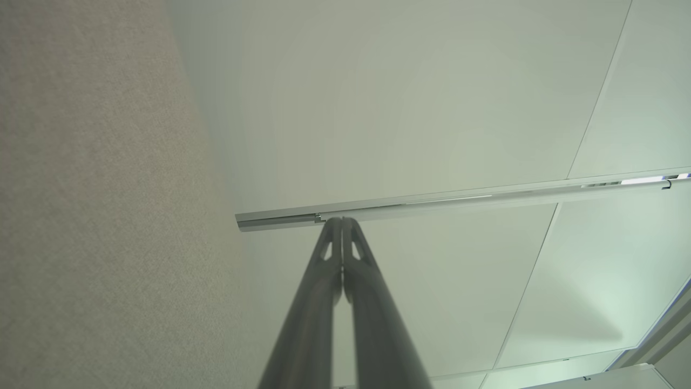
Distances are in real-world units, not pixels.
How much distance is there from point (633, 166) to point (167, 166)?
4.115 ft

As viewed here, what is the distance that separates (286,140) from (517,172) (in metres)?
0.681

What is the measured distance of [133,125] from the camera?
0.698 ft

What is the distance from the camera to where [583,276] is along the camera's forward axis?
105.0 cm

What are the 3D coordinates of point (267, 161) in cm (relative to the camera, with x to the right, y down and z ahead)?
(-20.6, -11.5, 69.1)

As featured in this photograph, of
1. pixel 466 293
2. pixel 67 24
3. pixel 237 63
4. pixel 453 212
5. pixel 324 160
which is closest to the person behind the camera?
pixel 67 24

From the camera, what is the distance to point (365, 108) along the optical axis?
0.653 m

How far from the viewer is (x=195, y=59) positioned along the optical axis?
21.90 inches

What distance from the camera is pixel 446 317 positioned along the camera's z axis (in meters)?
1.096

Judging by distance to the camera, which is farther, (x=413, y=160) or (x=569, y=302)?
(x=569, y=302)

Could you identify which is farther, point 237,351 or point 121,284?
point 237,351

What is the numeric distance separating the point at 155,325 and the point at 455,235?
0.858 meters

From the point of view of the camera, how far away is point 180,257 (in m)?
0.258

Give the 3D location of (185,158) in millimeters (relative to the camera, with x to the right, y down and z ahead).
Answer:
(-180, -53, 292)

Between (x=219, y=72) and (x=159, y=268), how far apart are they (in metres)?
0.509

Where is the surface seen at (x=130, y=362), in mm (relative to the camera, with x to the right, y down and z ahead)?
(-155, 113, 181)

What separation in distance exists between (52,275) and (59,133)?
0.271ft

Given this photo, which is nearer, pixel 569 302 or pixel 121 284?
pixel 121 284

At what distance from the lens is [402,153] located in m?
0.723

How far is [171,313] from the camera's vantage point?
0.764 ft

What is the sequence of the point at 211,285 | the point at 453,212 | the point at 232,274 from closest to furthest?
the point at 211,285 → the point at 232,274 → the point at 453,212

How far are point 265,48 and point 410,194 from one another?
530mm

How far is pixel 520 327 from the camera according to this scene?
118.3cm
